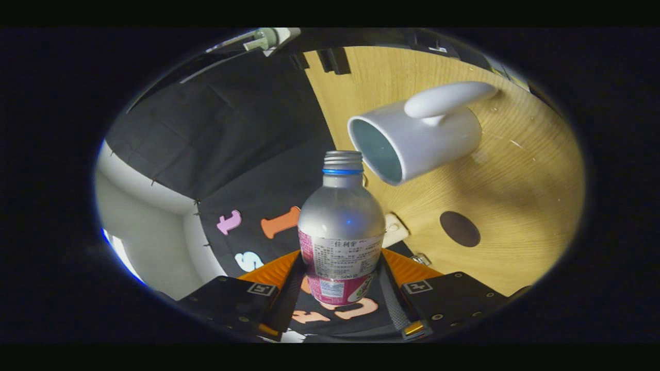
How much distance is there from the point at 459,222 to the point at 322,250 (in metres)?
0.226

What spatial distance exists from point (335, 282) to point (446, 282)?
0.077 meters

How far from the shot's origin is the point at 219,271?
1020mm

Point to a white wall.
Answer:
(150,216)

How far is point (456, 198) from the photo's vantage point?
18.8 centimetres

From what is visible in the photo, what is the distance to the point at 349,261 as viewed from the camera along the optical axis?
10.2cm

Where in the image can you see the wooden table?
[521, 195]

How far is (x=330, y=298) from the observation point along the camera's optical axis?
116 millimetres

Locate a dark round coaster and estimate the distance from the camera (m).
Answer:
(460, 229), 0.209 m

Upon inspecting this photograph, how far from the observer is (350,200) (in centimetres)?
10.4

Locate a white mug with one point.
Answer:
(415, 141)

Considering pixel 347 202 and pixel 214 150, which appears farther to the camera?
pixel 214 150

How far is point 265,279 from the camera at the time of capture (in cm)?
8.8

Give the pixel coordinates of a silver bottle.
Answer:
[341,227]

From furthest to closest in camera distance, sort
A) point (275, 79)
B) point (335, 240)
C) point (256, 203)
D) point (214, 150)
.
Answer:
point (256, 203) → point (214, 150) → point (275, 79) → point (335, 240)

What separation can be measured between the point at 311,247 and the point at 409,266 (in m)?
0.070

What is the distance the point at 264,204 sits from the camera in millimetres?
972

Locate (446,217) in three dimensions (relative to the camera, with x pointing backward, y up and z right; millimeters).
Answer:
(-236, -48, 189)

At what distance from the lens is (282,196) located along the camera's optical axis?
0.972 meters

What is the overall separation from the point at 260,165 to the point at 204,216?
66.0 centimetres

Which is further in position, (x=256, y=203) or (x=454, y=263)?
(x=256, y=203)

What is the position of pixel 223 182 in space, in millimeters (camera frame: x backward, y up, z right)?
(-963, 79, -750)
